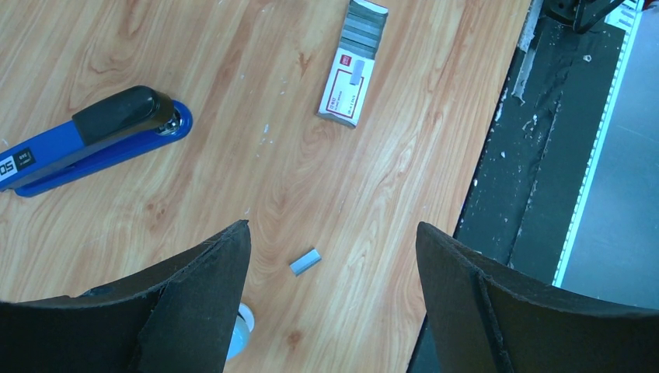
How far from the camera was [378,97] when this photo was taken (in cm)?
33.6

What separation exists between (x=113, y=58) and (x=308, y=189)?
8.38 inches

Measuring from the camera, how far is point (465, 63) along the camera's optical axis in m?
0.353

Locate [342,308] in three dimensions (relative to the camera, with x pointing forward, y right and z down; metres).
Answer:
(0.320, 0.006, 0.114)

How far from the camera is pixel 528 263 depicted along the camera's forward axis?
0.345 m

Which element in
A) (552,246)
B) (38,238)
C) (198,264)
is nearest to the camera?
(198,264)

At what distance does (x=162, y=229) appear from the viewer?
0.299 metres

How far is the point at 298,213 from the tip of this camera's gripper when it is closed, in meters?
0.172

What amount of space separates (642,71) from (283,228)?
0.442m

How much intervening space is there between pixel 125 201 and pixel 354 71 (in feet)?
0.789

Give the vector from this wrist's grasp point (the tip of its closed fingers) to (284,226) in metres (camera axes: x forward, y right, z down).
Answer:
(0.166, -0.047, 0.017)

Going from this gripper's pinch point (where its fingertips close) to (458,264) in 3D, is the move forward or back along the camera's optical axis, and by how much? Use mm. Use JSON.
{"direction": "back", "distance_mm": 50}

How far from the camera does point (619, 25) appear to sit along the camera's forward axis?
1.246 ft

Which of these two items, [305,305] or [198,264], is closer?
[198,264]

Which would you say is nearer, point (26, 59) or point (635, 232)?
point (26, 59)

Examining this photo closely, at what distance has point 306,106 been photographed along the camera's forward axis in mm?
325

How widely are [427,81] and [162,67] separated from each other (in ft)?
0.839

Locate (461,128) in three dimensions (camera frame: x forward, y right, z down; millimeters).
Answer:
(348, 131, -64)

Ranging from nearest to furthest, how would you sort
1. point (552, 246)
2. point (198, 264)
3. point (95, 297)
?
1. point (95, 297)
2. point (198, 264)
3. point (552, 246)

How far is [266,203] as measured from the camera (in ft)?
1.031

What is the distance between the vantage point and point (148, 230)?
0.975 feet

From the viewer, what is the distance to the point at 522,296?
72 mm

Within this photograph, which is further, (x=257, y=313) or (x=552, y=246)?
(x=552, y=246)

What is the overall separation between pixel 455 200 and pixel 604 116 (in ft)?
0.665

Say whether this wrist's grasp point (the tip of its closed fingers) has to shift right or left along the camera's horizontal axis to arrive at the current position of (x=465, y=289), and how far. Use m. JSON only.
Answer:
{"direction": "right", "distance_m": 0.038}

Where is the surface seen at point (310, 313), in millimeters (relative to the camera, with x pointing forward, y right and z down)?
(315, -24, 116)

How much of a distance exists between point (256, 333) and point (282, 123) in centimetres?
19.7
